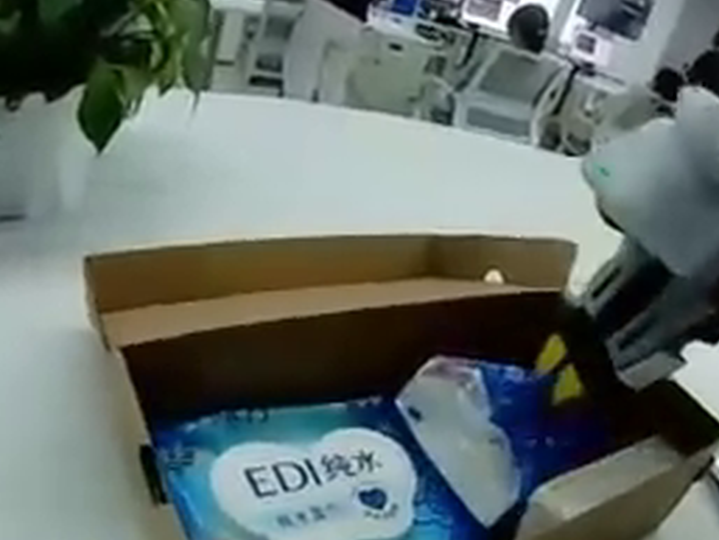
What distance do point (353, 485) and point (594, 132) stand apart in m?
3.221

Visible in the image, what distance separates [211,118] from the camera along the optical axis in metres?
0.894

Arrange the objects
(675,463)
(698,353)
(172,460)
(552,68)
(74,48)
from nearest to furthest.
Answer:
(172,460) < (675,463) < (74,48) < (698,353) < (552,68)

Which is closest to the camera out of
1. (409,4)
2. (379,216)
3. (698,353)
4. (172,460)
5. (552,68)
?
(172,460)

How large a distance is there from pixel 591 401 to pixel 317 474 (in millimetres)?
154

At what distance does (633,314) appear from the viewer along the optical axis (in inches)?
11.61

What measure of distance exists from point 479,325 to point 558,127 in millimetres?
3369

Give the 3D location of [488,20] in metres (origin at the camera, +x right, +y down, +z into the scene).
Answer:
(0.666, -1.497, 3.221)

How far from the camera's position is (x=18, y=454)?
0.288m

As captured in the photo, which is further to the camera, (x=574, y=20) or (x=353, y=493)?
(x=574, y=20)

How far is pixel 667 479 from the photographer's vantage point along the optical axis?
0.266 metres

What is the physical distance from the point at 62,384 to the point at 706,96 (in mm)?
389

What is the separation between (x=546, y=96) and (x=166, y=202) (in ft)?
8.414

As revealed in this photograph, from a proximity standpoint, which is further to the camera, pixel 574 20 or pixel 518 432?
pixel 574 20

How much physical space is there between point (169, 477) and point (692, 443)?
28.6cm

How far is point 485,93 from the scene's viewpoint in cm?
270.5

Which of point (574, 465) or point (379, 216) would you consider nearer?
point (574, 465)

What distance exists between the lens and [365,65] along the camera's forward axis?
293.9 centimetres

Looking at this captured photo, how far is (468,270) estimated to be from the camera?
18.97 inches

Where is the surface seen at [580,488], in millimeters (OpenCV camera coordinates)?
(104, 103, 252)

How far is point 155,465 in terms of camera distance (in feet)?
0.674

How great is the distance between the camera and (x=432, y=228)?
2.197 ft

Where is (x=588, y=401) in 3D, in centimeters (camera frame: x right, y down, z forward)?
(12.6, 7.1, 30.1)
